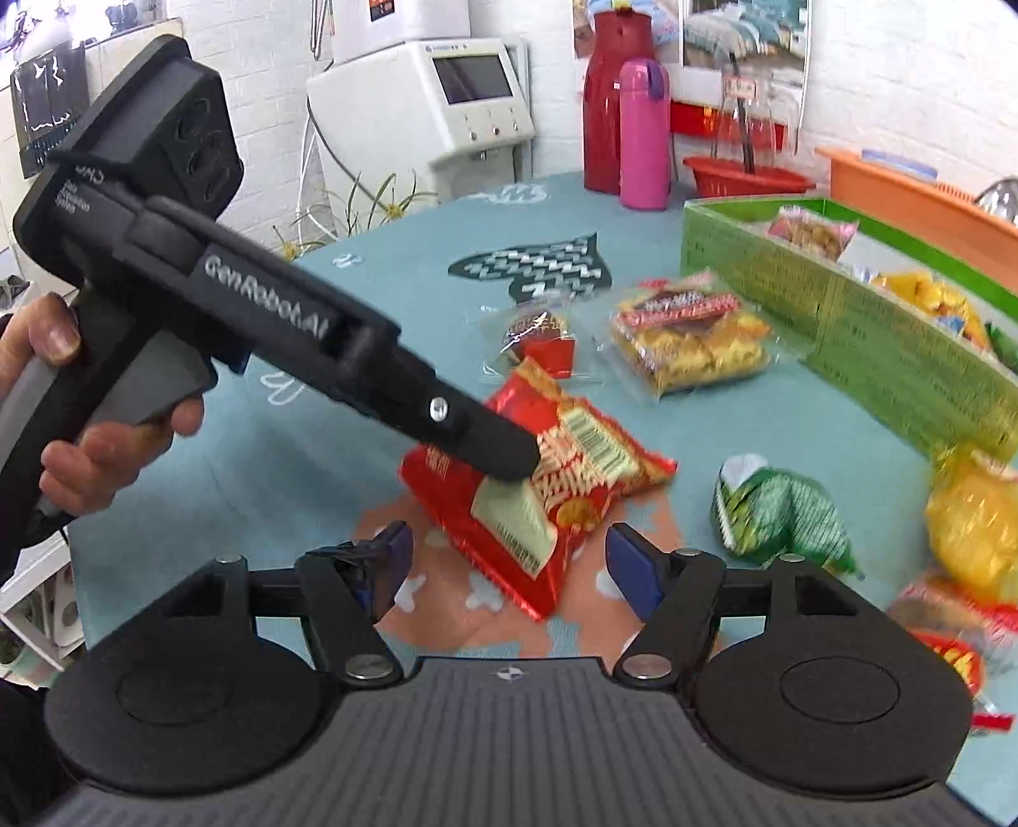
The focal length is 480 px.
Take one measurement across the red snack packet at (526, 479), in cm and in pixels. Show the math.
Physical size ≈ 7.3 cm
Opposite edges: (463, 552), (592, 406)
Size in pixels = √((592 − 463)² + (552 − 406)²) = 195 px
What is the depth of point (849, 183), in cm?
32.6
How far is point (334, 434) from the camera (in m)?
0.239
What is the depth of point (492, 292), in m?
0.360
